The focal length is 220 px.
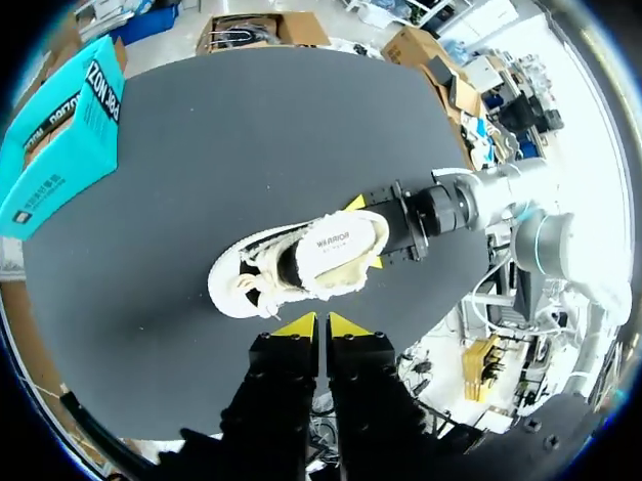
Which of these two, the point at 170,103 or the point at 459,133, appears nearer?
the point at 170,103

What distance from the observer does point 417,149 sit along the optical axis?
0.426 m

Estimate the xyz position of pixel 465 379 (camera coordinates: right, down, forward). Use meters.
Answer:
(1.576, 1.542, 1.610)

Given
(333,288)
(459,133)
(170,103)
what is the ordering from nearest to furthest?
(333,288) < (170,103) < (459,133)

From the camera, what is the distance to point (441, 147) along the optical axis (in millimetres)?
467

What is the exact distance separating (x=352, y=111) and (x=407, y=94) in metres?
0.224

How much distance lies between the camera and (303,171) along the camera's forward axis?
324mm

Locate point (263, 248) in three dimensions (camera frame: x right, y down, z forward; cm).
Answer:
(-6.5, 0.9, 24.2)

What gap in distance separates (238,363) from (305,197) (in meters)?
0.274

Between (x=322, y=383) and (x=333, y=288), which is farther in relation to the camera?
(x=322, y=383)

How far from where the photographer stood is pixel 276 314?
11.60 inches

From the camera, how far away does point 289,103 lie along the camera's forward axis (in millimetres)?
324

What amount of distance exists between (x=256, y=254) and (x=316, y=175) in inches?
6.50

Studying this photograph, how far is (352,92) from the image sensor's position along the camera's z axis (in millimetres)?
376

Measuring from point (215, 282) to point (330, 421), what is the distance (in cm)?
116.0

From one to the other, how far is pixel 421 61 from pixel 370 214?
4.760 feet

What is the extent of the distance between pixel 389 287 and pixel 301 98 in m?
0.378

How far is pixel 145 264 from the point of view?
23.1cm

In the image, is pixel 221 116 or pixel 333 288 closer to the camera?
pixel 333 288

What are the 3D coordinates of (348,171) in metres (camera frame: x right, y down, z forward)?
(0.047, -0.117, 0.353)

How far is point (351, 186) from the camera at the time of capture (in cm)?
35.3

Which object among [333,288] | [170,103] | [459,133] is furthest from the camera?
[459,133]

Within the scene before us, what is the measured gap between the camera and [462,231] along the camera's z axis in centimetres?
46.4
